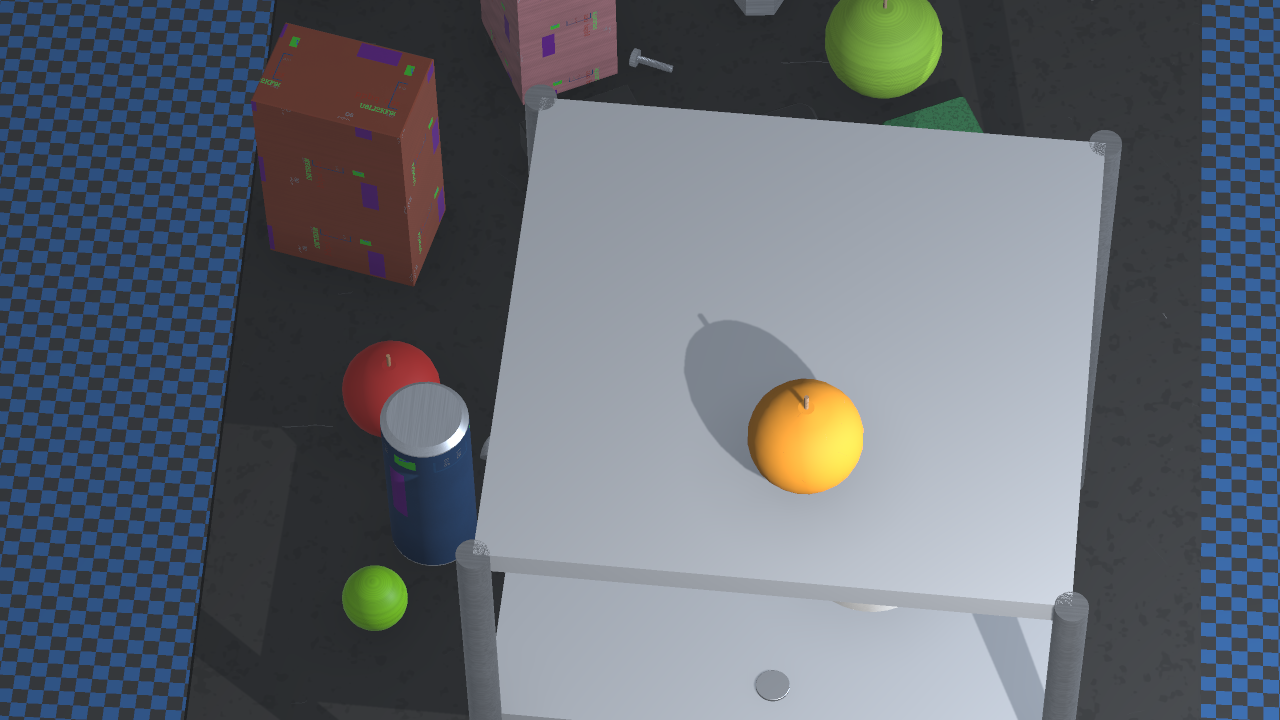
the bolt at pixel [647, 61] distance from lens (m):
3.32
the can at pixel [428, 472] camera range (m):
3.02
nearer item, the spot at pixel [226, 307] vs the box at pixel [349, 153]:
box at pixel [349, 153]
